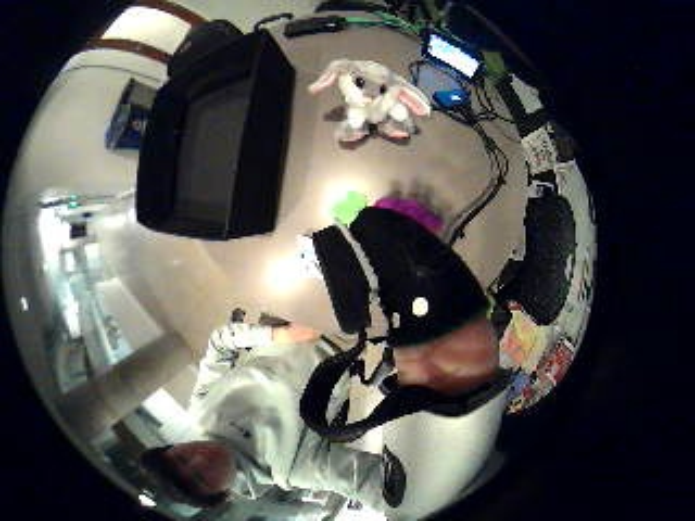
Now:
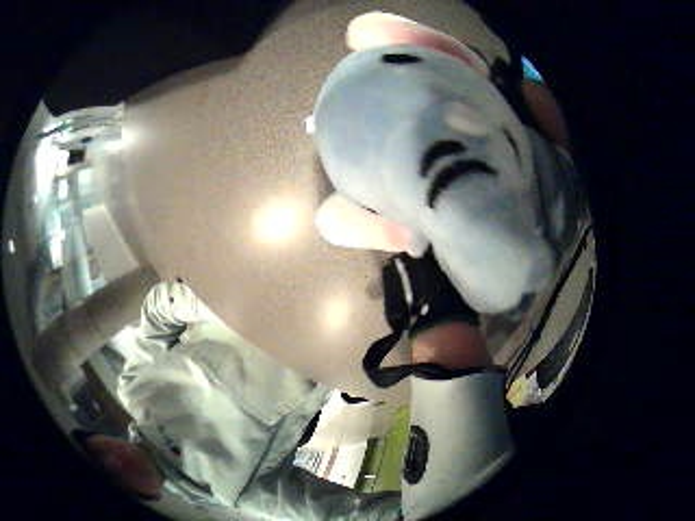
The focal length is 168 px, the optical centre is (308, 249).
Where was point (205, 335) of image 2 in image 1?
[258, 353]
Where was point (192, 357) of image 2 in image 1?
[253, 366]
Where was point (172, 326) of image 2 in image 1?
[233, 352]
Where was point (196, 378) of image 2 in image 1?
[258, 379]
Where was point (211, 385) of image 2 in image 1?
[270, 380]
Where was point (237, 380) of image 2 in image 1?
[284, 369]
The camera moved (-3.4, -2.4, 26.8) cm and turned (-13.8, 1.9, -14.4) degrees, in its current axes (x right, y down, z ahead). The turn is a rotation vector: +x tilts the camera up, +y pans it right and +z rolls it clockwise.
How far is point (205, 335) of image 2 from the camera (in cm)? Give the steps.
Match in image 1: (258, 353)
Lens distortion: too large to triangulate
Depth by eye ≈ 33.0 cm
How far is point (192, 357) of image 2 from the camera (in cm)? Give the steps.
Match in image 1: (253, 366)
Lens distortion: too large to triangulate
Depth by eye ≈ 26.4 cm
